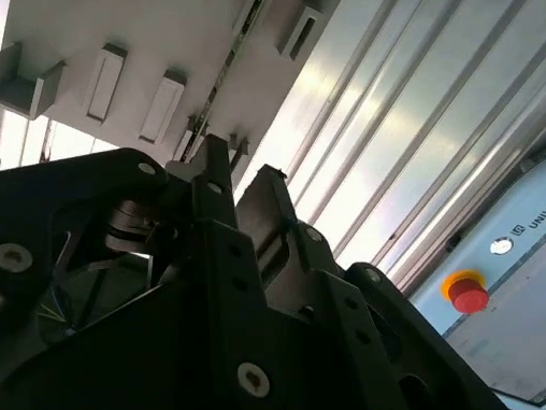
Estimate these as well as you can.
- breadth of the red button (inches): 1.2
- range to the red button (inches): 14.0
